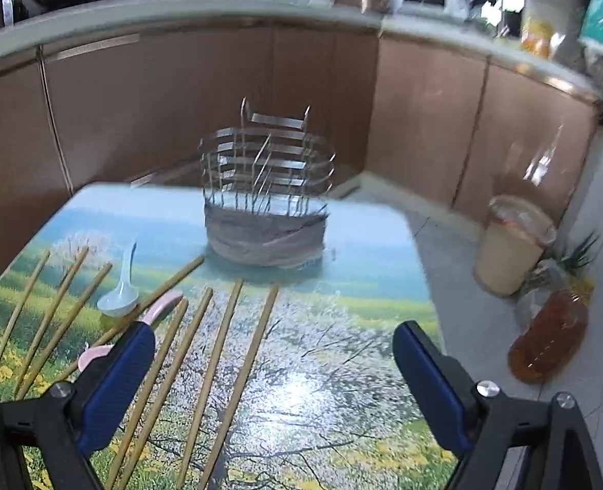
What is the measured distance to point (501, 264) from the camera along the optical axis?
0.921m

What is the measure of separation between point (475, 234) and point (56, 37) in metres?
1.467

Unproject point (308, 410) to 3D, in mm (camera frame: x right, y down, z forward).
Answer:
(8, 145, 249)

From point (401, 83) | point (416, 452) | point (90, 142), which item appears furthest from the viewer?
point (401, 83)

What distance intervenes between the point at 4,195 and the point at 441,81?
1.335m

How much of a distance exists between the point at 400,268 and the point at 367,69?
988 mm

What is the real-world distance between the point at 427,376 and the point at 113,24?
2.102ft

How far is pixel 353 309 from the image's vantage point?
0.342 m

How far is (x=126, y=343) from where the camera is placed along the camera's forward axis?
0.293ft

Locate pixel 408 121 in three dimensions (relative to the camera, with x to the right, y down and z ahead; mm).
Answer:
(443, -494, 1163)

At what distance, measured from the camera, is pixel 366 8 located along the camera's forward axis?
1234mm

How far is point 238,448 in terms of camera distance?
216 millimetres

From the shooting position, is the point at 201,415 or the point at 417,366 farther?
the point at 201,415

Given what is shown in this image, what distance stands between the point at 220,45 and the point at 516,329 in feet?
3.982

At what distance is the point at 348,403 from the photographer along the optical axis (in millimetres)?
256

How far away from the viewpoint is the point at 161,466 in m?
0.191

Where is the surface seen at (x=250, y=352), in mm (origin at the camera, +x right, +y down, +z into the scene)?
(-48, 104, 290)

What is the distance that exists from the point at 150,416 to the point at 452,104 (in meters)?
1.246

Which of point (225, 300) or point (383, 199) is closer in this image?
point (225, 300)

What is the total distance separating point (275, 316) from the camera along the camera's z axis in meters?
0.328

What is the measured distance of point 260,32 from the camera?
0.648 metres

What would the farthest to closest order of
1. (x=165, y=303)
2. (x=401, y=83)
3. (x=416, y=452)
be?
(x=401, y=83) > (x=165, y=303) > (x=416, y=452)

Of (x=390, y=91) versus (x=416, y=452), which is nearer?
(x=416, y=452)
